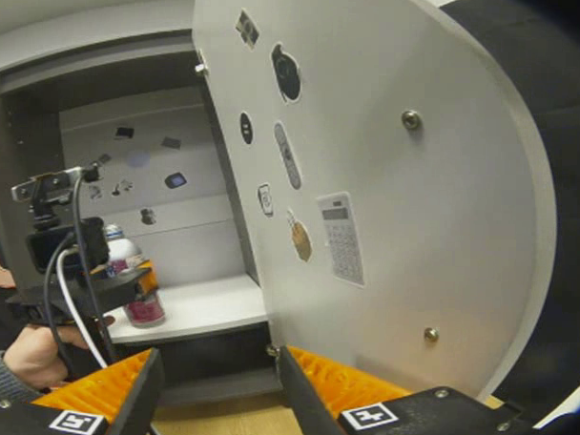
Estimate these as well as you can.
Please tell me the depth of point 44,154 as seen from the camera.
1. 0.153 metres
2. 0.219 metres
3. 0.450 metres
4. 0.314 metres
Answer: 3. 0.450 metres
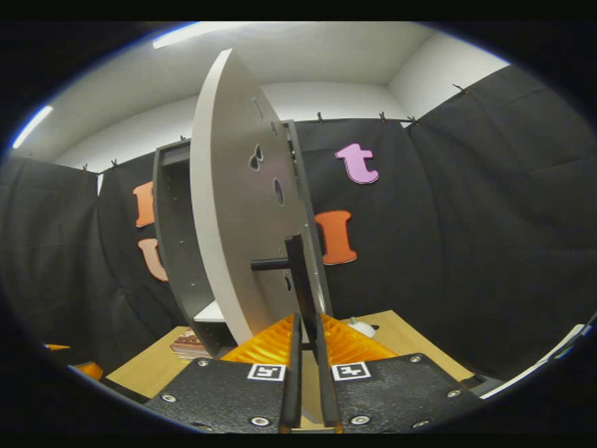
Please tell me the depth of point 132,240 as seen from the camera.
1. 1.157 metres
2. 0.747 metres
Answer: 2. 0.747 metres
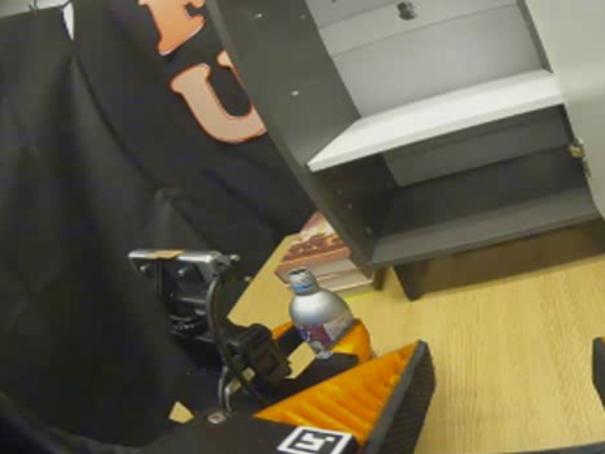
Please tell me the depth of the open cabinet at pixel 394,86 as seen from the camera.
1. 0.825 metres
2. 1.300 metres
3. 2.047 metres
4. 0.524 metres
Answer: 1. 0.825 metres
